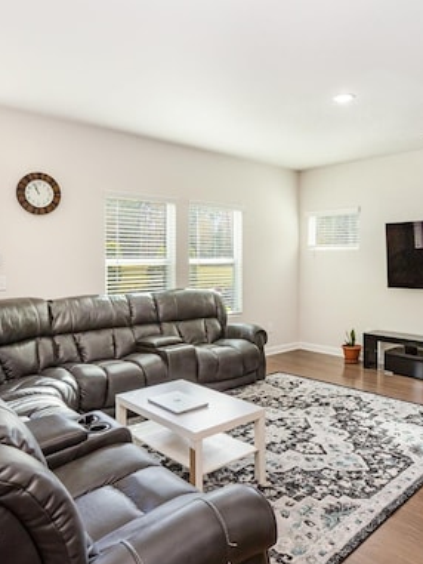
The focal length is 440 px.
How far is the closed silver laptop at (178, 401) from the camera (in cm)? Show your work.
Opposite edges: (148, 399), (208, 404)
Actual size ≈ 37.8 cm
Apparent size = √((208 − 148)² + (404 − 399)²) = 60 px
Depth = focal length × actual size ÷ apparent size = 440 × 37.8 ÷ 60 = 277.2 cm
